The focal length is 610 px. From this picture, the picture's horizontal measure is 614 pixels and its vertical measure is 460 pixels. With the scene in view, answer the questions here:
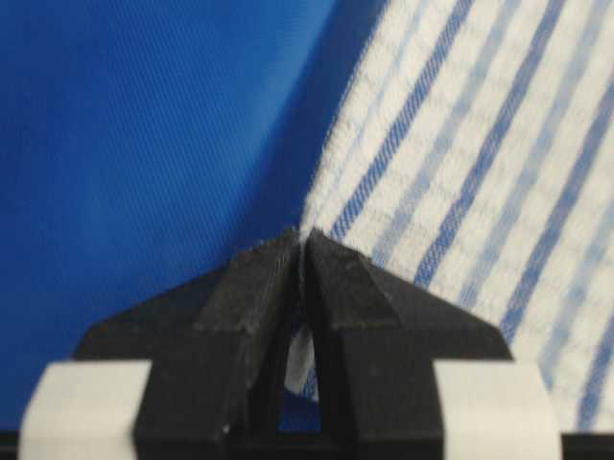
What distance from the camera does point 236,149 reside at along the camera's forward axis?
180 mm

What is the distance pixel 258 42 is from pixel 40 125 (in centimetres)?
7.1

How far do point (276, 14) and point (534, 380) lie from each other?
142 mm

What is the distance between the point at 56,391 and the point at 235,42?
13.0 cm

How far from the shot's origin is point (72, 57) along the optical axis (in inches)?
7.48

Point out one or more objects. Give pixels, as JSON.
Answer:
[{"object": "towel", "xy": [460, 163]}]

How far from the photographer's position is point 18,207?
0.580 feet

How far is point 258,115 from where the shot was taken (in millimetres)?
182

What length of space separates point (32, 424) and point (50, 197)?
0.102 metres

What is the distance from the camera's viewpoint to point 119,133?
0.182 meters

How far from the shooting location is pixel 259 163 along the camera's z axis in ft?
0.585

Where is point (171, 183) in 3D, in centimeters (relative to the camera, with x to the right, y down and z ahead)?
(-3.6, -1.2, 17.8)

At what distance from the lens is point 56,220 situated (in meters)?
0.176

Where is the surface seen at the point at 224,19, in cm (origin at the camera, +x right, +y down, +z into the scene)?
(-2.2, -6.5, 19.2)

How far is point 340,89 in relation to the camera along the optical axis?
0.183 metres
